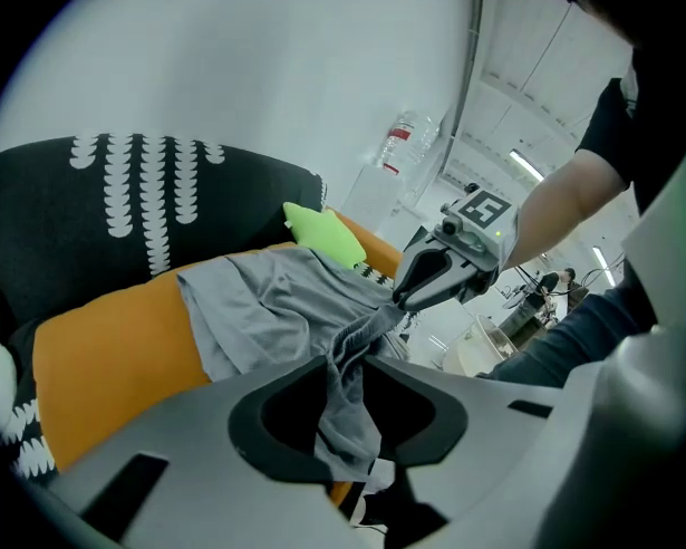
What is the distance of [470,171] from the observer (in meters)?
3.568

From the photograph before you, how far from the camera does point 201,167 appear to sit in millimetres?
250

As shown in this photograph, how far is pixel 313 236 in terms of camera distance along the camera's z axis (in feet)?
1.573

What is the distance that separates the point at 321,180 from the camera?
0.644m

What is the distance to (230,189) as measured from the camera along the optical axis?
1.081 feet

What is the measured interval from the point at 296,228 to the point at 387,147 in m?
0.874

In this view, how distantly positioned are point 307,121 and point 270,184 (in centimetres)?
26.7

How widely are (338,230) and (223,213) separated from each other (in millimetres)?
332

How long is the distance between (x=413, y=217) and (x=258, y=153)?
77.98 inches

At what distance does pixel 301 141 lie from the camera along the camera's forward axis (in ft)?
1.588

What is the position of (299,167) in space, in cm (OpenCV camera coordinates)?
(-15.6, -38.3, 53.6)

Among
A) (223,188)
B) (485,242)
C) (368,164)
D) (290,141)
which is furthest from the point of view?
(368,164)

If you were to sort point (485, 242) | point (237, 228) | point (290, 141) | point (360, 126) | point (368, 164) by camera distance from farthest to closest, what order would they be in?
point (368, 164) > point (360, 126) > point (290, 141) > point (237, 228) > point (485, 242)

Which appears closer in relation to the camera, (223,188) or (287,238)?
(223,188)

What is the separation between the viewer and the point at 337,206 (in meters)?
1.006

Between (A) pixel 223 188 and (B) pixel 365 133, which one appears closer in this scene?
(A) pixel 223 188

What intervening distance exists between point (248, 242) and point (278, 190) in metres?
0.183

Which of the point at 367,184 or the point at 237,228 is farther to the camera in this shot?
the point at 367,184

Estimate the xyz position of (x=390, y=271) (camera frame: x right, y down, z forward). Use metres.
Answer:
(0.195, -0.011, 0.671)

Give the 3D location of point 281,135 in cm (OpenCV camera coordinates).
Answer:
(-18.7, -42.5, 41.2)

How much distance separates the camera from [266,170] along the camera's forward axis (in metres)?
0.406

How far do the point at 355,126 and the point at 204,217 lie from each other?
73.6 cm

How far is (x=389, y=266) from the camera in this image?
0.667 m
